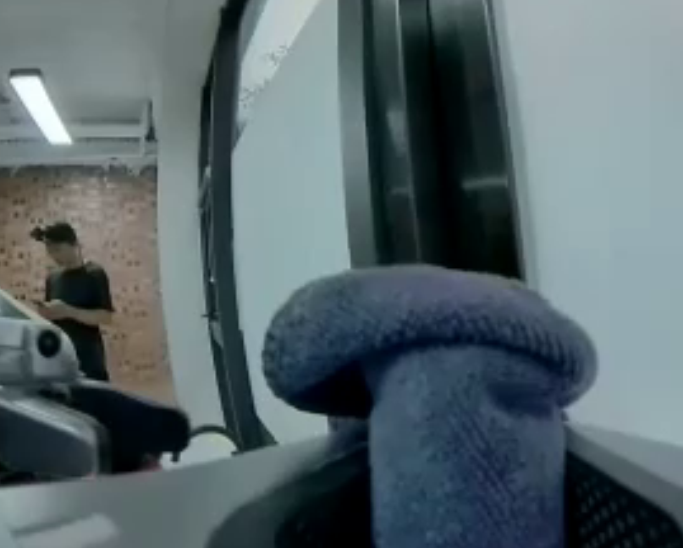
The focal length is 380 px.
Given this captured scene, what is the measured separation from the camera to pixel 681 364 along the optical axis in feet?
0.51

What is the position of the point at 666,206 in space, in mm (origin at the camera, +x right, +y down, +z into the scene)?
(174, -35, 155)

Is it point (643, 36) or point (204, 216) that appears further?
point (204, 216)

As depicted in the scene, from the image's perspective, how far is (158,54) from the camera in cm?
239.2

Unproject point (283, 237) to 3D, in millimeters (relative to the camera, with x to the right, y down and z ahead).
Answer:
(-145, -89, 988)

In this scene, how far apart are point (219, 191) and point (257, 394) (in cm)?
92.6

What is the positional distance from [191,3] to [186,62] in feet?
2.00

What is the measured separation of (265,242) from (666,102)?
110.9 cm

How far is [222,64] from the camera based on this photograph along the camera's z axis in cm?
184.4

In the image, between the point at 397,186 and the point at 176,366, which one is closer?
the point at 397,186

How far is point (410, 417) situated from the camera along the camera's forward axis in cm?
6.4

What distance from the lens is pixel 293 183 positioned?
2.868 ft

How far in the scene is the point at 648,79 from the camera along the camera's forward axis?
0.496 feet

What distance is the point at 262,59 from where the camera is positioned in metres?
1.18

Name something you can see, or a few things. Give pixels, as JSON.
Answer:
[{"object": "blue cloth", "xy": [437, 437]}]

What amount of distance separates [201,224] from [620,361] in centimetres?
271.0

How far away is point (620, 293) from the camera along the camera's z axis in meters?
0.19

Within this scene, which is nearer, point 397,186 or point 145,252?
point 397,186
